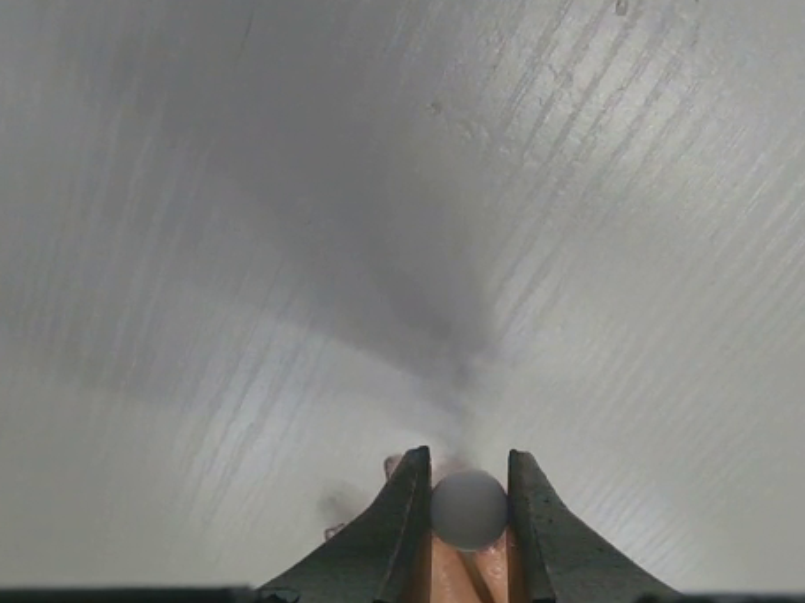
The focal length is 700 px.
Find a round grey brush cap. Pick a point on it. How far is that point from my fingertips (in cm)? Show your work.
Where the fingertips would meet: at (472, 464), depth ≈ 14.9 cm
Round grey brush cap: at (469, 501), depth ≈ 12.6 cm
Ahead = object depth - fingertip depth = 12.6 - 14.9 = -2.3 cm
Right of the fingertips ≈ 0.0 cm
Down from the fingertips ≈ 0.4 cm
Total distance = √(ahead² + right² + down²) = √((-2.3)² + 0.0² + 0.4²) = 2.3 cm
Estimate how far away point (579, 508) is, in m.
0.196
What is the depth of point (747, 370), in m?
0.169
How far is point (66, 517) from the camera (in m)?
0.175
